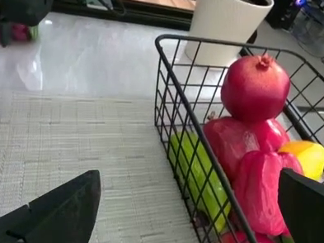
The pomegranate seen at (x=255, y=88) sits twenty-two centimetres from the gripper's fingertips.
